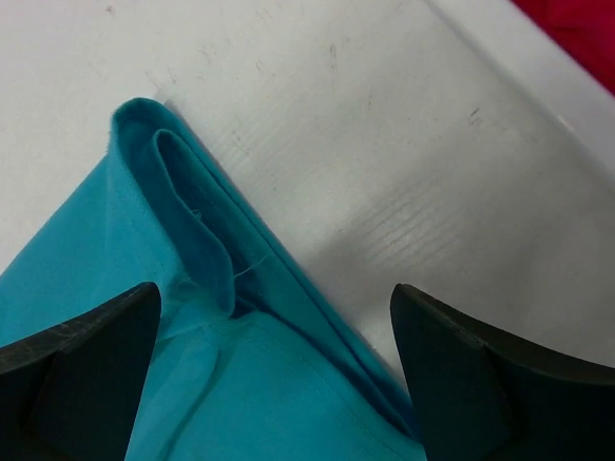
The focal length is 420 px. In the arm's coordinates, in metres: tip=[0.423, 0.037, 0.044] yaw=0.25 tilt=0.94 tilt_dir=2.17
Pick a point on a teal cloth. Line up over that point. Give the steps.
Teal cloth: at (267, 395)
Going straight down, the gripper lands at: (306, 276)
Gap right in the picture: about -0.020 m
Gap up in the picture: about -0.057 m
Picture right, in the arm's axes = (cos(yaw), sin(yaw)) = (cos(0.25), sin(0.25)) = (0.969, 0.247)
Picture up, in the arm's axes = (-sin(yaw), cos(yaw)) = (-0.247, 0.969)
Move = gap right * picture right + gap up * picture up = -0.020 * (0.969, 0.247) + (-0.057) * (-0.247, 0.969) = (-0.005, -0.060) m
Goal = tip + move = (0.423, 0.037) + (-0.005, -0.060) = (0.418, -0.023) m
Length of the move = sqrt((-0.005)^2 + (-0.060)^2) = 0.060 m
Lined up to begin with (within 0.02 m)? 0.060 >= 0.02, so no
